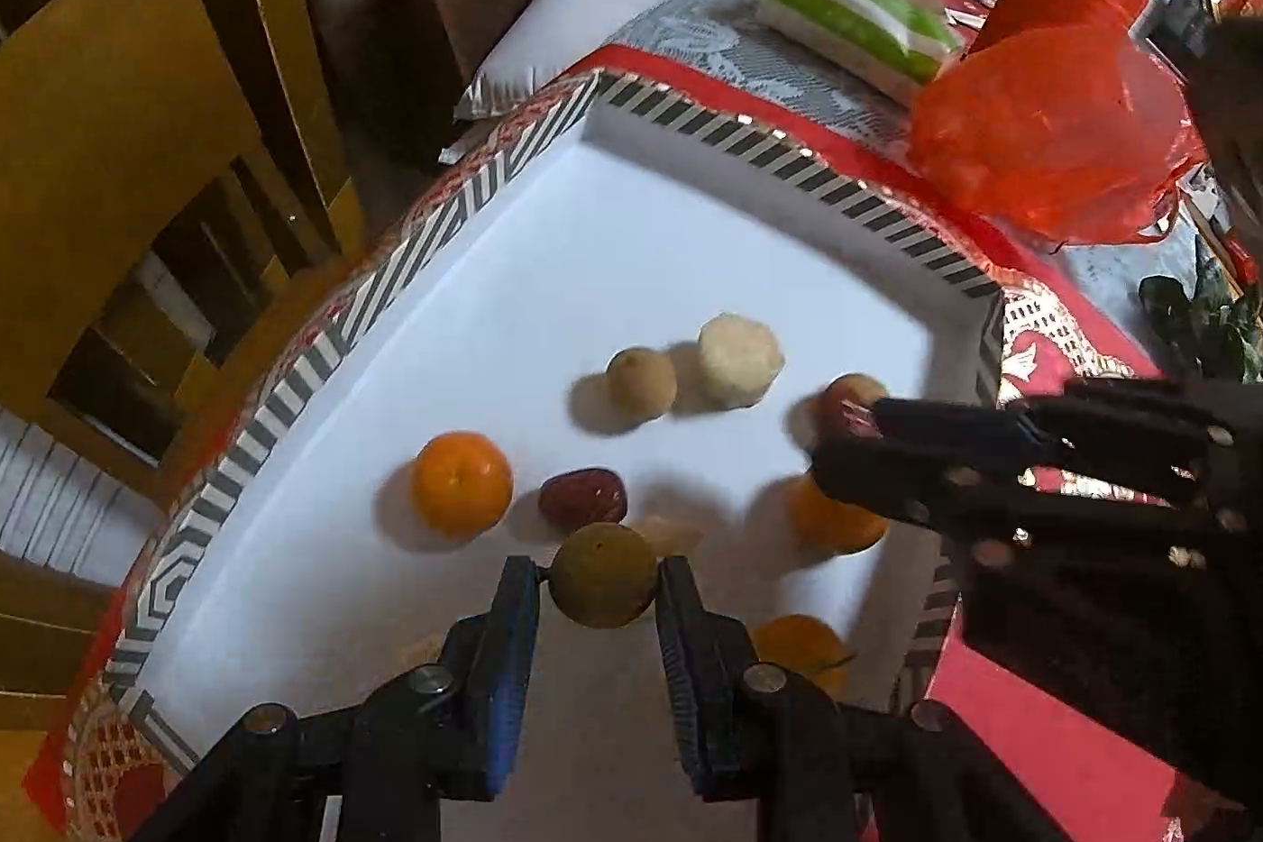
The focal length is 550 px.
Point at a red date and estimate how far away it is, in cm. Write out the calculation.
Location: (581, 498)
Edge pixels: (538, 509), (625, 490)
Apparent span = sqrt((625 - 538)**2 + (509 - 490)**2) = 89 px
Physical span ~ 2.8 cm
Distance = focal length * physical span / apparent span = 550 * 2.8 / 89 = 17.3 cm
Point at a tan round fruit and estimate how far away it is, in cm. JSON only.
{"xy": [603, 574], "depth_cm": 10.8}
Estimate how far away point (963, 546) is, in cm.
8.1
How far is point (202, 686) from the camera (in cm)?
14.1
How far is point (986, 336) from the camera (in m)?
0.204
